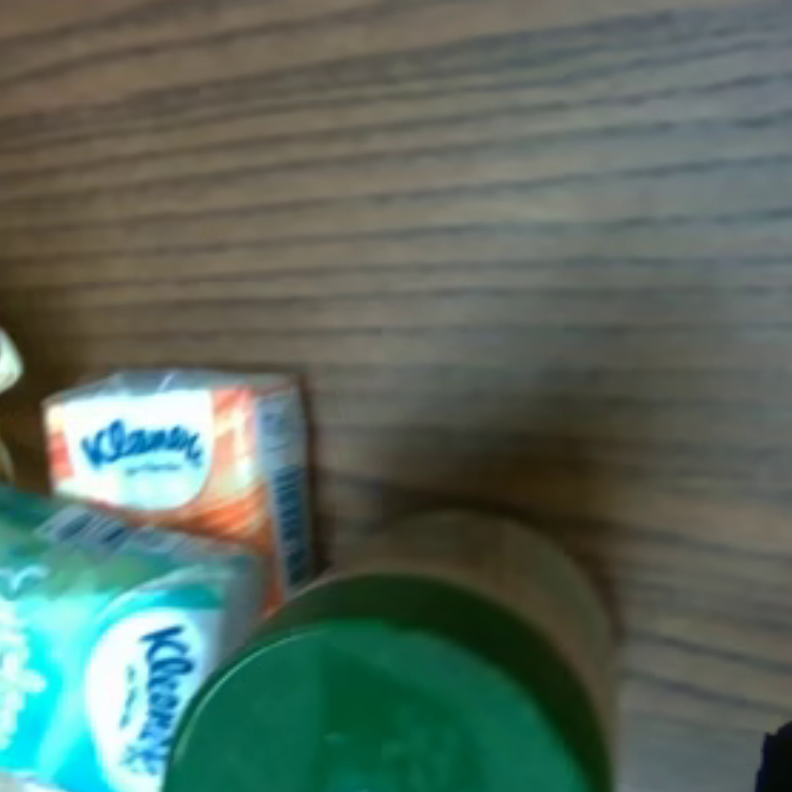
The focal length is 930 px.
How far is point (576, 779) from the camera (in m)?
0.12
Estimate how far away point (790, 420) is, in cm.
18.8
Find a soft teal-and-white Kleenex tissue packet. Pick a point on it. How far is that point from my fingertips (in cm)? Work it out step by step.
Where the fingertips would meet: pixel (372, 765), depth ≈ 9.5 cm
Soft teal-and-white Kleenex tissue packet: pixel (81, 611), depth ≈ 16.9 cm
Ahead = object depth - fingertip depth = 16.9 - 9.5 = 7.4 cm
Right of the fingertips ≈ -5.3 cm
Down from the fingertips ≈ -0.1 cm
Straight-line distance = √(ahead² + right² + down²) = √(7.4² + (-5.3)² + (-0.1)²) = 9.1 cm
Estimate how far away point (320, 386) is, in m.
0.21
